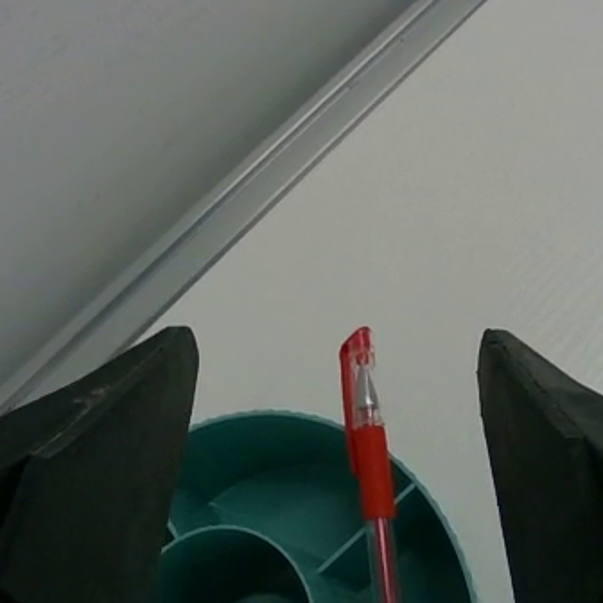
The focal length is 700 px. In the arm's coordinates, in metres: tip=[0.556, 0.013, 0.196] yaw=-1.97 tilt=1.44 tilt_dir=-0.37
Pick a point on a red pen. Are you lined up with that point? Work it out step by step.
Red pen: at (365, 429)
Going straight down, the gripper lands at: (408, 469)
Gap right in the image ≈ -0.012 m
Gap up in the image ≈ 0.010 m
Image right, in the arm's axes = (cos(yaw), sin(yaw)) = (cos(-1.97), sin(-1.97)) = (-0.389, -0.921)
Image up, in the arm's axes = (-sin(yaw), cos(yaw)) = (0.921, -0.389)
Move = gap right * image right + gap up * image up = -0.012 * (-0.389, -0.921) + 0.010 * (0.921, -0.389) = (0.014, 0.007) m
Goal = tip + move = (0.556, 0.013) + (0.014, 0.007) = (0.570, 0.020) m
Distance to move = sqrt(0.014^2 + 0.007^2) = 0.016 m
Lined up (within 0.02 m)? 0.016 < 0.02, so yes
